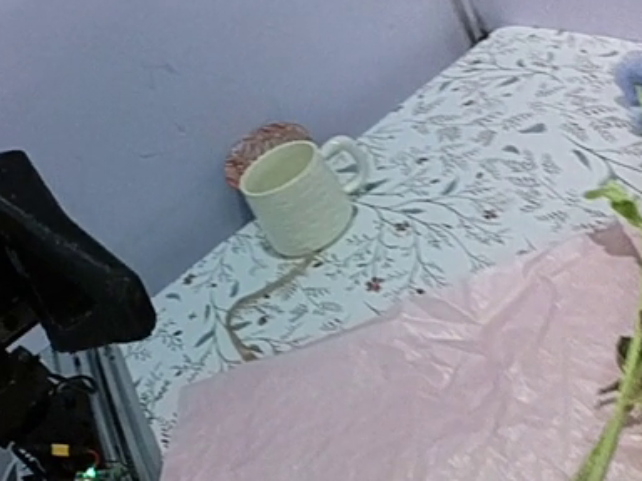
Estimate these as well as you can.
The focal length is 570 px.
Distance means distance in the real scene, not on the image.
- Please determine how far apart pixel <161, 57> and pixel <14, 237> are. Round it.
- Approx. 55 cm
- Quick one: depth of pixel <607, 161>? Round it.
- Approx. 49 cm
- Does the camera see pixel <567, 356> at a greater distance than pixel <131, 324>?
- Yes
- What's the z-distance of pixel <14, 237> from the camera? Round it.
- Approx. 15 cm
- Which has the larger distance to the camera, pixel <497, 425> or pixel <161, 57>?
- Pixel <161, 57>
